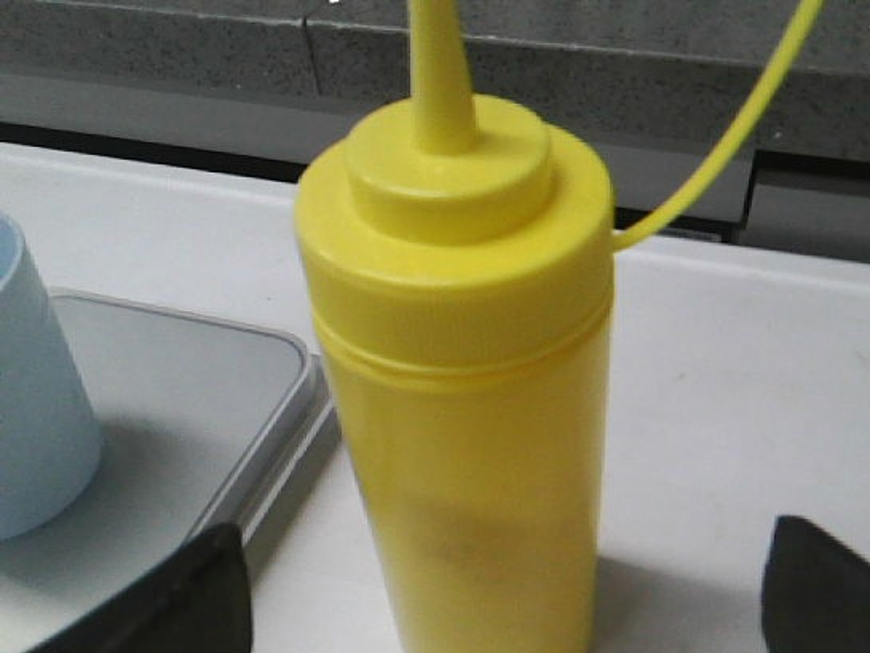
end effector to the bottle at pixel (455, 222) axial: 3.2 centimetres
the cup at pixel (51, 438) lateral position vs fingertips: left 13.8 centimetres
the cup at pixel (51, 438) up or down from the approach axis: down
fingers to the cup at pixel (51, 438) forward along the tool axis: 11.3 centimetres
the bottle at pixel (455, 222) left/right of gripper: left
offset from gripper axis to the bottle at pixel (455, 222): left 1.2 centimetres, up 4.7 centimetres
